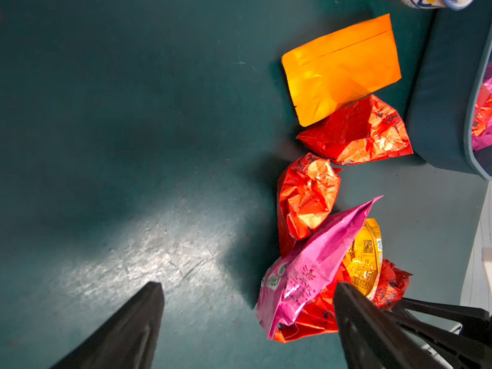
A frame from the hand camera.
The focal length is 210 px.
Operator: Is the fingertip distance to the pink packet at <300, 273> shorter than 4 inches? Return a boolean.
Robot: true
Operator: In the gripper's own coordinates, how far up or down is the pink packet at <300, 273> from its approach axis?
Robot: down by 1.4 inches
